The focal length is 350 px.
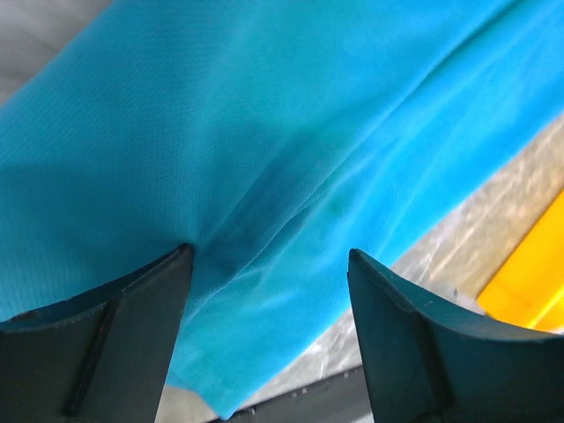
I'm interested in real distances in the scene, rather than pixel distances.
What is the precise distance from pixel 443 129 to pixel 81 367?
0.20 metres

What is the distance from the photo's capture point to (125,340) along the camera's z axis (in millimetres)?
90

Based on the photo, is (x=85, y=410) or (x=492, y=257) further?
(x=492, y=257)

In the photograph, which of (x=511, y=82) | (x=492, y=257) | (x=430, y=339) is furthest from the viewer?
(x=492, y=257)

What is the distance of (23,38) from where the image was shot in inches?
3.50

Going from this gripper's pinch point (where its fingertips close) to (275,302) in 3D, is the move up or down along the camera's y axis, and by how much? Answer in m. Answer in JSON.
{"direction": "down", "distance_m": 0.034}

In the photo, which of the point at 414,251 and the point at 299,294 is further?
the point at 414,251

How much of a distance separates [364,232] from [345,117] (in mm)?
82

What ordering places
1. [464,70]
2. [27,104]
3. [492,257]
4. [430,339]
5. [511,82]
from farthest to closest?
[492,257] → [511,82] → [464,70] → [27,104] → [430,339]

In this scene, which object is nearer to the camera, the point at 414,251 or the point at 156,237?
the point at 156,237

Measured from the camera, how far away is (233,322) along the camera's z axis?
192mm

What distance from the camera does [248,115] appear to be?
0.418 feet

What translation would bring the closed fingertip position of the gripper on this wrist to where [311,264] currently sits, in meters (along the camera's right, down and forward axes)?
(0.023, 0.011, 0.046)

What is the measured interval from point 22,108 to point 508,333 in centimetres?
12.4

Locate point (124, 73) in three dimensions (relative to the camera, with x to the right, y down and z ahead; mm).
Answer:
(-45, -40, 98)

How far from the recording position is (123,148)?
10.9cm

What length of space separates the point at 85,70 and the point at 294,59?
0.07 metres

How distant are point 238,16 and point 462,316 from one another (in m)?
0.10

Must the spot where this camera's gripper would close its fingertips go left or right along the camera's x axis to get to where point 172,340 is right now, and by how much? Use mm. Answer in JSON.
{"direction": "left", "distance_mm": 35}

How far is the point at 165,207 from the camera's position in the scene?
12.7 centimetres

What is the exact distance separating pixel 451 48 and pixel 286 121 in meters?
0.09

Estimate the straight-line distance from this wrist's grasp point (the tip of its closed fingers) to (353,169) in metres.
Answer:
0.06

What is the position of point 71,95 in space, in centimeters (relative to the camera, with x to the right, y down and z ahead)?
(-5.8, -3.3, 9.5)

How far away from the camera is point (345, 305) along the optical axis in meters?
0.23

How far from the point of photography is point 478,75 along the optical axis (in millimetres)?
185

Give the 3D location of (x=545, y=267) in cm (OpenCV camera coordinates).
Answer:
(28.4, 5.7, 36.5)

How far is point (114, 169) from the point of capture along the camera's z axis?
0.11 meters
